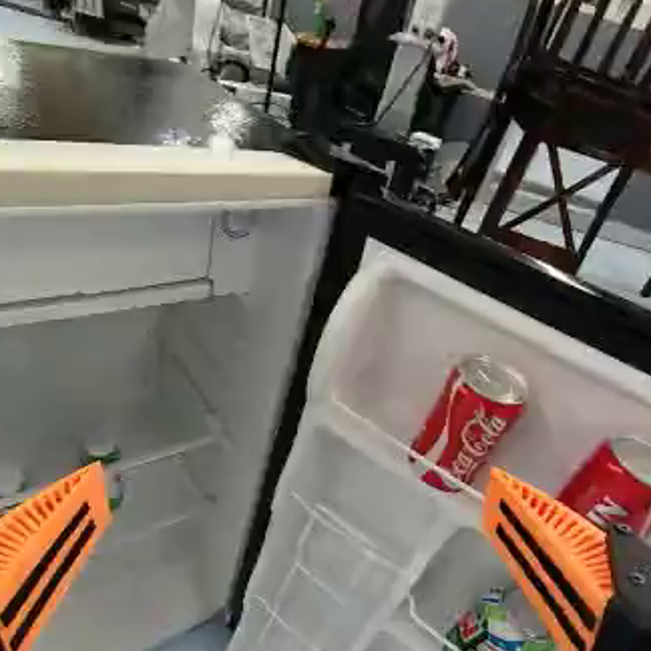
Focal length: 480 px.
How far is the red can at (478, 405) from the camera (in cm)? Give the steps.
Physical size ≈ 9.2 cm
Opposite edges: (438, 468), (503, 366)
Apparent size = sqrt((503 - 438)^2 + (468 - 366)^2) = 121 px
Depth = focal length * physical size / apparent size = 480 * 9.2 / 121 = 36.5 cm
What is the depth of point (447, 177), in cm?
286.1
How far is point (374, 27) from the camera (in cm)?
223.8
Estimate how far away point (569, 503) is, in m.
0.340
